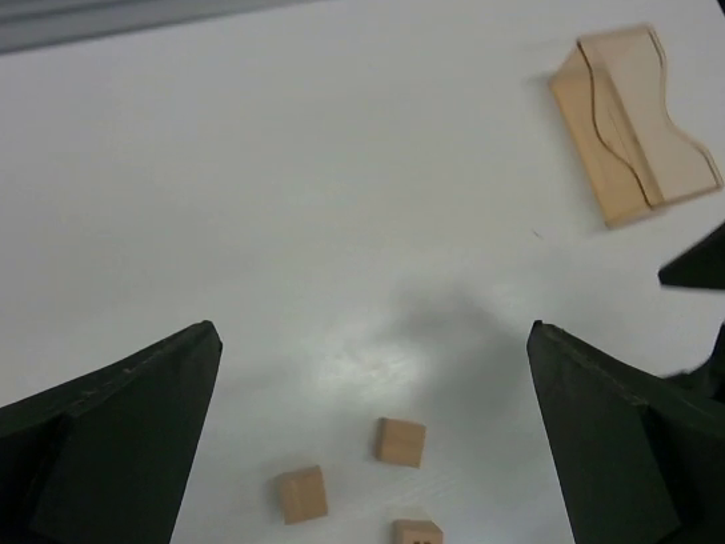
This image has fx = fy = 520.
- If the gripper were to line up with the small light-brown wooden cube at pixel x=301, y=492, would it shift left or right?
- Hmm, left.
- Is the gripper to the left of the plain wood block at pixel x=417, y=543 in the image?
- yes
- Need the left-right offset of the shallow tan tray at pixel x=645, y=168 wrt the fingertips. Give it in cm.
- It's 24.9 cm to the right.
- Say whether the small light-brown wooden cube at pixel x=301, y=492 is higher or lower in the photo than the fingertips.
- In the photo, the small light-brown wooden cube at pixel x=301, y=492 appears lower than the fingertips.
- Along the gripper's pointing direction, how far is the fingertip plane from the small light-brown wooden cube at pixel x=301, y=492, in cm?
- Approx. 3.1 cm.
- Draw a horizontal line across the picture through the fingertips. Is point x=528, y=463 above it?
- No.
